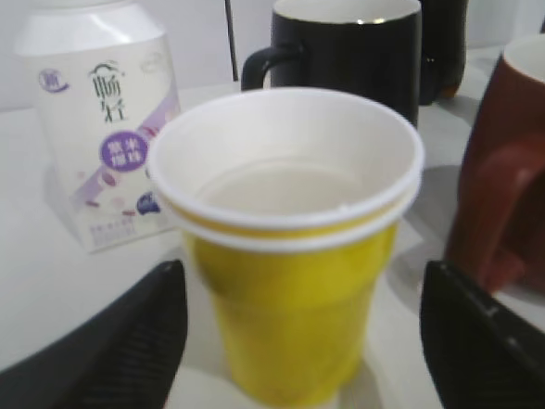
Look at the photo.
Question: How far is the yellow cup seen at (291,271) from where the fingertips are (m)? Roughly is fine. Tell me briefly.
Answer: Around 0.02 m to the yellow cup seen at (291,271).

